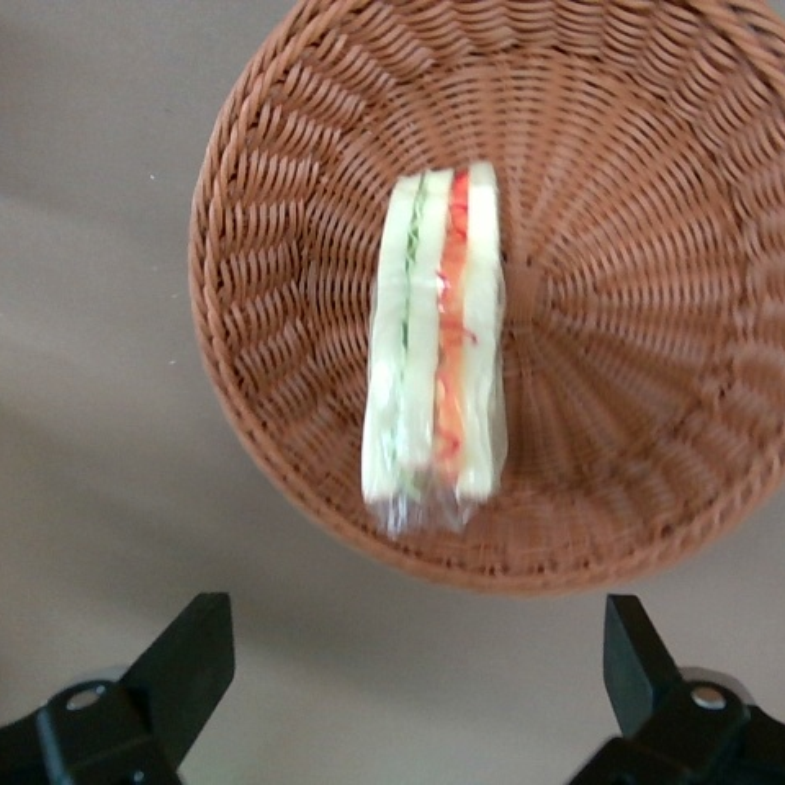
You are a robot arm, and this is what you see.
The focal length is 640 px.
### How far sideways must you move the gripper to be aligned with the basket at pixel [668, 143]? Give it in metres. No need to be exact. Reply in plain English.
For the basket: 0.10 m right.

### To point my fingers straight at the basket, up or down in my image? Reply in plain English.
Go up.

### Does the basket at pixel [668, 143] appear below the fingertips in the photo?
No.

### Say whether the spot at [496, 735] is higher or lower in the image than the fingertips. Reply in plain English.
In the image, the spot at [496, 735] appears lower than the fingertips.

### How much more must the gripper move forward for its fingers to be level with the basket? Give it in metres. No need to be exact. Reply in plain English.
That'd be 0.15 m.

